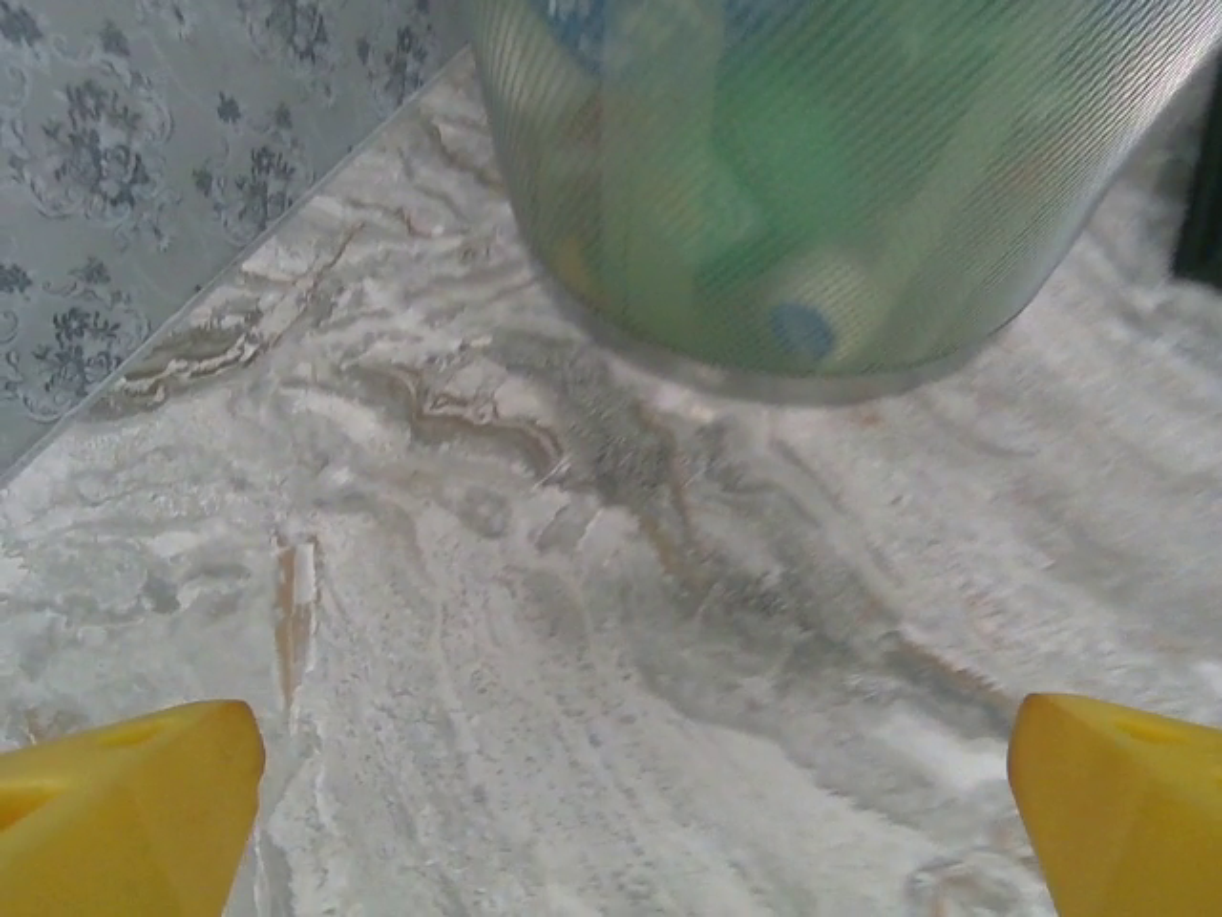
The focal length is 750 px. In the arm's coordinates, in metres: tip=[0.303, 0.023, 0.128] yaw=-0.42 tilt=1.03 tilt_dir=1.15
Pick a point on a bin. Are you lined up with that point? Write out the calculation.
Bin: at (821, 172)
Where the gripper would land if lowered straight down: (624, 849)
Offset right in the picture ≈ 0.046 m
Offset up in the picture ≈ 0.131 m
Picture right, in the arm's axes = (cos(yaw), sin(yaw)) = (cos(-0.42), sin(-0.42)) = (0.913, -0.408)
Picture up, in the arm's axes = (-sin(yaw), cos(yaw)) = (0.408, 0.913)
Move = offset right × picture right + offset up × picture up = 0.046 × (0.913, -0.408) + 0.131 × (0.408, 0.913) = (0.095, 0.101) m
New position = tip + move = (0.303, 0.023) + (0.095, 0.101) = (0.398, 0.124) m
Distance to move = √(0.095² + 0.101²) = 0.139 m
Lined up (within 0.02 m)? 0.139 ≥ 0.02, so no
